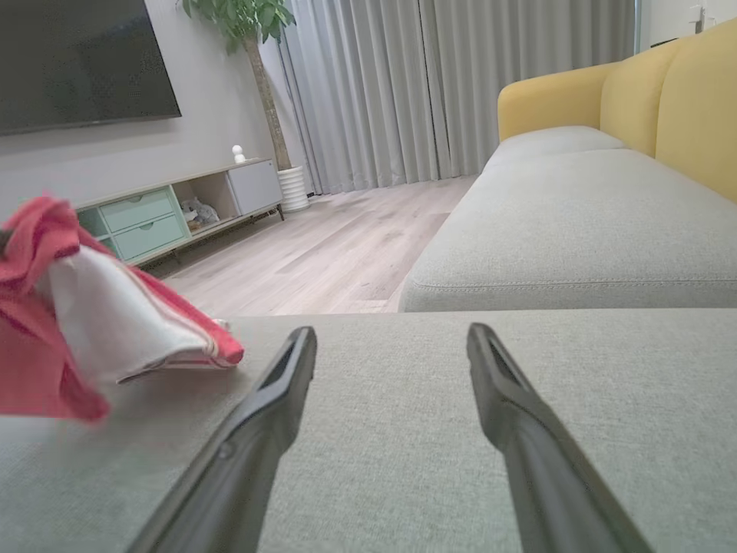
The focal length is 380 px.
Prompt: Verify: the spot at 21,220 has smaller depth from the camera than the spot at 718,289. Yes or no?
Response: Yes.

Prompt: Guess how far the spot at 146,143 is from the lens. [inches]
Response: 97.6 inches.

Prompt: What depth does the camera see the spot at 74,69 at? [inches]
Response: 79.5 inches.

Prompt: The spot at 620,93 from the spot at 21,220, distance? [inches]
Response: 84.0 inches.

Prompt: What distance is the spot at 620,93 from the camera at? [inches]
Response: 66.6 inches.

